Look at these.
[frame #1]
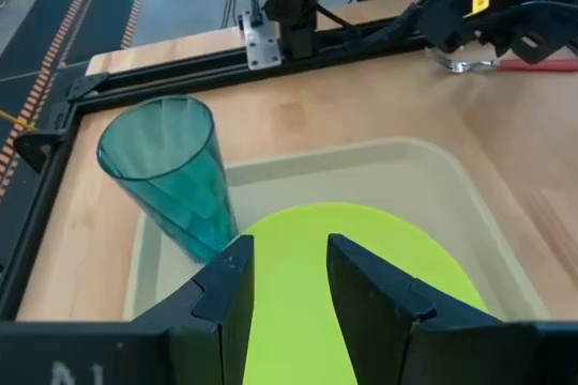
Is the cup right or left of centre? left
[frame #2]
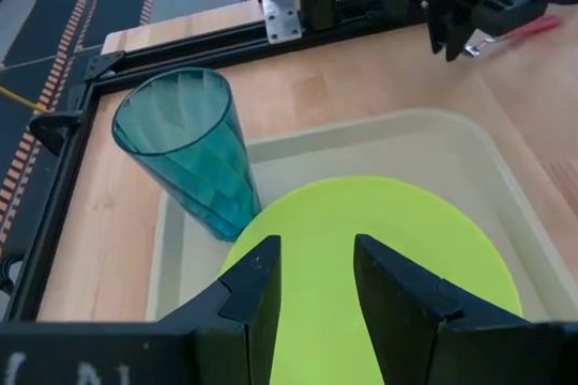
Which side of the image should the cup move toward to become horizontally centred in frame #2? right
